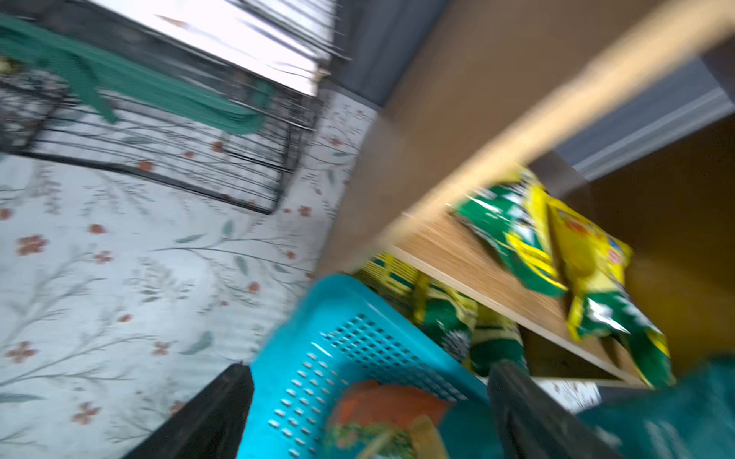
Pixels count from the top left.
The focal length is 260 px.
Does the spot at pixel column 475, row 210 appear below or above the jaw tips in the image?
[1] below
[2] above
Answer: [2] above
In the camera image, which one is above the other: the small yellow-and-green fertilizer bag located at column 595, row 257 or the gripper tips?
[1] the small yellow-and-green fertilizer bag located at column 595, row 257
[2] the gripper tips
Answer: [1] the small yellow-and-green fertilizer bag located at column 595, row 257
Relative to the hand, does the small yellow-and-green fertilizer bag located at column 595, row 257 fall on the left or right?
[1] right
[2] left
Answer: [1] right
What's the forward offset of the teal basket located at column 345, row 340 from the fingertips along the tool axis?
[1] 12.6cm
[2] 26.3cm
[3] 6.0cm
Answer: [1] 12.6cm
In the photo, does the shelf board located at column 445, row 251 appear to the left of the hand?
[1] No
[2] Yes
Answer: [1] No
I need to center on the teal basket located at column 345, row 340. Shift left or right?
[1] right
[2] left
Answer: [2] left
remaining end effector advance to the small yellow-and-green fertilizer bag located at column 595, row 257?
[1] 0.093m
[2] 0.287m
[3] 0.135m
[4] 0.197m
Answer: [3] 0.135m
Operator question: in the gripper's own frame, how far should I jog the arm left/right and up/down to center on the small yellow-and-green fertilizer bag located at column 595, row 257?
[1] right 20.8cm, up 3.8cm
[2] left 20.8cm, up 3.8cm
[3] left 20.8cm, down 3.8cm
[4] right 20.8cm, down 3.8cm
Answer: [4] right 20.8cm, down 3.8cm
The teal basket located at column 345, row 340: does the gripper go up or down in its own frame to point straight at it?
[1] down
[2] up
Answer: [1] down
